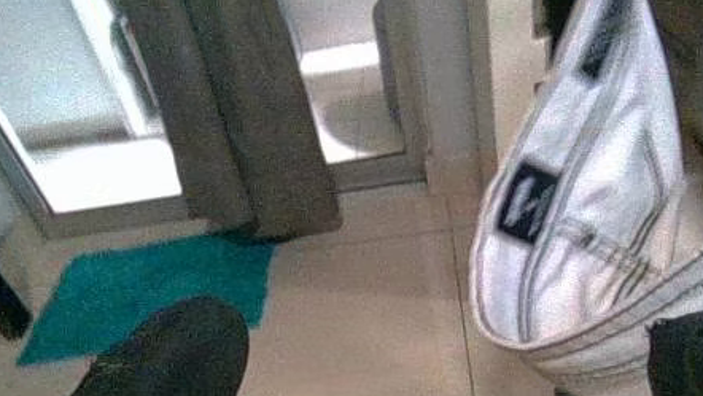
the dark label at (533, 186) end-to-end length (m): 0.032
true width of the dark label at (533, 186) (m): 0.021
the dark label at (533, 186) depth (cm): 29.4
